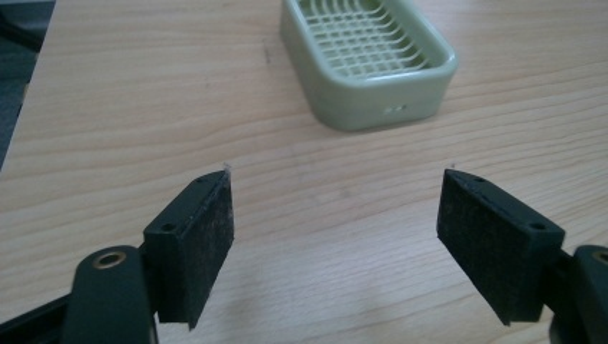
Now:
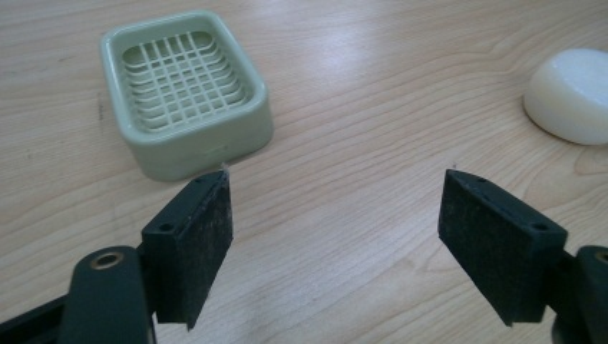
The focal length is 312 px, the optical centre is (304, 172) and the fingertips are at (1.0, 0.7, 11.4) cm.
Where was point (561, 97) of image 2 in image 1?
out of view
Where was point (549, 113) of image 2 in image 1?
out of view
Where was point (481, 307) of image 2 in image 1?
out of view
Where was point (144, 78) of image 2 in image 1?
[317, 29]
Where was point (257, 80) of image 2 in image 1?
[446, 49]
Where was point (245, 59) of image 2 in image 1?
[432, 27]
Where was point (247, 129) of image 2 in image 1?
[428, 94]
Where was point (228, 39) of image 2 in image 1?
[405, 6]
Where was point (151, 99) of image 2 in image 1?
[327, 50]
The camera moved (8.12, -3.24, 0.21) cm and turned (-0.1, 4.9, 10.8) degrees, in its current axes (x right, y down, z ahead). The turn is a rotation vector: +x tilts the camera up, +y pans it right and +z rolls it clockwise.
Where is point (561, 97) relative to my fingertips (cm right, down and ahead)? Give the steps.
Match in image 1: out of view, so can't triangulate
Depth by eye ≈ 19.3 cm
Right of the camera ≈ 16.1 cm
Down from the camera ≈ -4.7 cm
From the fingertips = (right, down, depth) − fingertips = (16.1, -4.7, 19.3) − (1.0, 0.7, 11.4) = (15.1, -5.4, 7.9) cm
Is that point where the fingertips would close? no
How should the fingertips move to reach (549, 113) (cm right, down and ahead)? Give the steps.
Match in image 1: out of view, so can't triangulate
Depth by eye ≈ 20.2 cm
Right of the camera ≈ 16.1 cm
Down from the camera ≈ -3.8 cm
From the fingertips = (right, down, depth) − fingertips = (16.1, -3.8, 20.2) − (1.0, 0.7, 11.4) = (15.1, -4.5, 8.8) cm
Is that point where the fingertips would close? no
